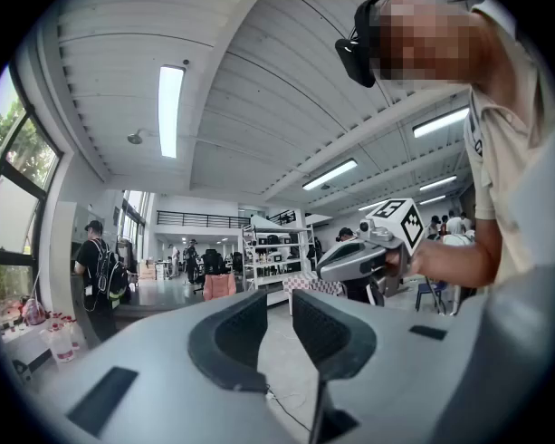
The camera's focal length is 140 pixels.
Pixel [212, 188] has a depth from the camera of 9.7 ft.
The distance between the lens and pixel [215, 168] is 7.8 ft.
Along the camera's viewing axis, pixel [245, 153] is 6.9 ft out.
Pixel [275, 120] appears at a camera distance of 5.0 ft.
